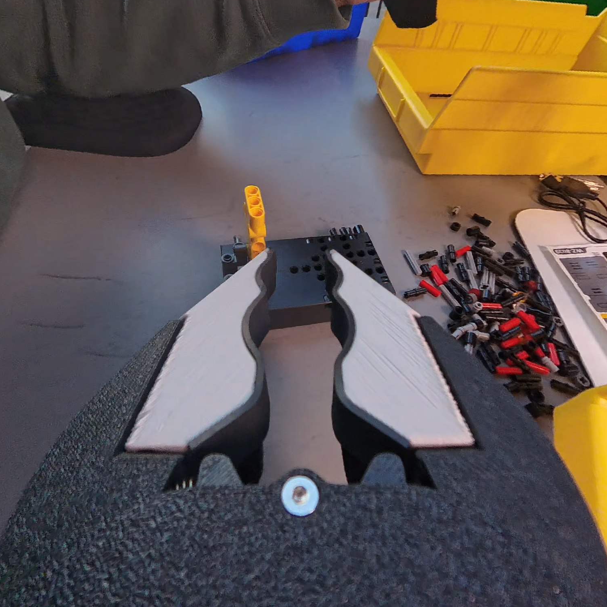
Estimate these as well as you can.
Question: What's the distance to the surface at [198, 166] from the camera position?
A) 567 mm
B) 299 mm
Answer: B

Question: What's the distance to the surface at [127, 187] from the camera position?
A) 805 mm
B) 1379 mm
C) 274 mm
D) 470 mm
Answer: C

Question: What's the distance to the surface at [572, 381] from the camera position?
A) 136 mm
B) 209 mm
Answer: B

